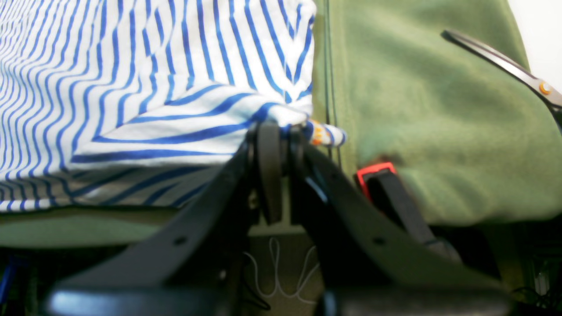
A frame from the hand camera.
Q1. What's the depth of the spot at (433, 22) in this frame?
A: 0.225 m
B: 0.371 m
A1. A

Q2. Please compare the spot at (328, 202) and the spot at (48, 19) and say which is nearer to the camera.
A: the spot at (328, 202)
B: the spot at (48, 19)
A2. A

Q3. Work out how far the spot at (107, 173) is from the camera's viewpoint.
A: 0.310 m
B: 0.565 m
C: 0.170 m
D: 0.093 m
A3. C

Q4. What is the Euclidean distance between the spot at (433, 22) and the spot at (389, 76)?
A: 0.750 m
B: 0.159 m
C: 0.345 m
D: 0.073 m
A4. D

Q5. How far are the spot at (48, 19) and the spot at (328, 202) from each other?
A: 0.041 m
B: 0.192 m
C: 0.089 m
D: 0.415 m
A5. D

